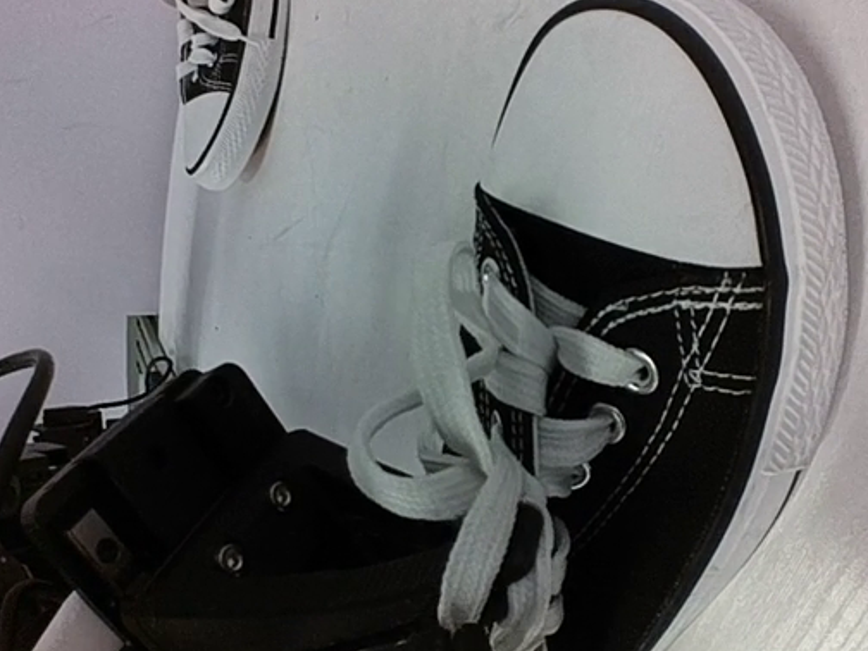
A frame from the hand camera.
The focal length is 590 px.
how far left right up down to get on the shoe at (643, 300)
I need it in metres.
Shift 0.03m to the right and 0.05m up.
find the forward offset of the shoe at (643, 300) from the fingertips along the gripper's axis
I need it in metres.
About 0.03m along the axis.
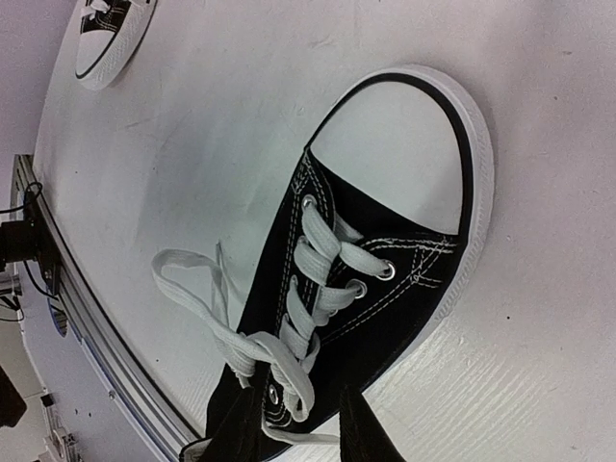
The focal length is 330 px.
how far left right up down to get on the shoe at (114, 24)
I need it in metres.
Shift 0.17m to the left and 0.15m up.
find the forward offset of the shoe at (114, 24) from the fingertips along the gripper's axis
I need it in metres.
About 0.23m along the axis.
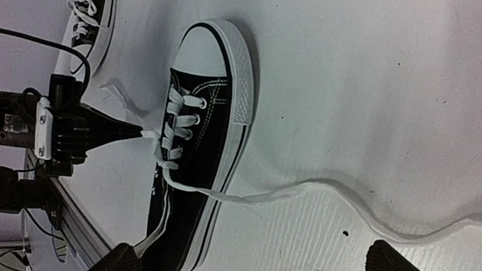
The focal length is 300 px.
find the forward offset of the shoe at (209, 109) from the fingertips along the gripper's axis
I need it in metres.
About 0.16m along the axis.
